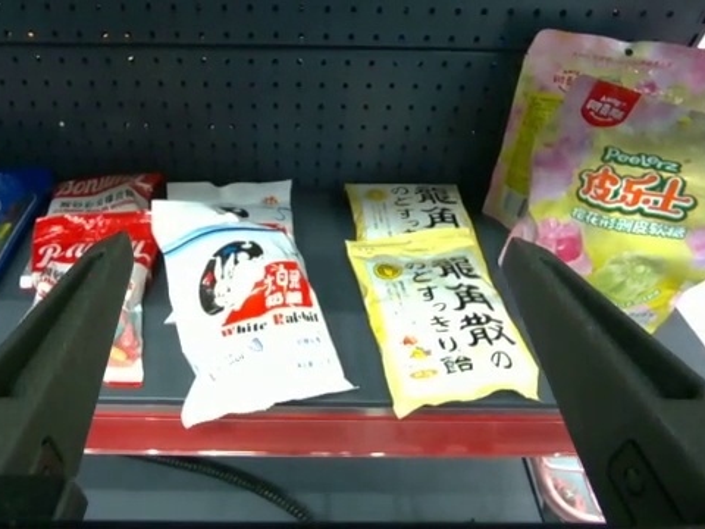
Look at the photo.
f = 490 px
how far the white candy bag located at (243,294) from the green-pink bag located at (624,175)
Give it in millimetres. Just the number.
275
For my lab report, what is the width of the white candy bag located at (243,294)? Give it in millimetres. Just the number.
106
Depth estimate for the green-pink bag located at (624,175), please. Give it in millimetres. Just the number.
325
From the camera, how far is the white candy bag located at (243,294)? Give it in millimetres. Just the number.
357
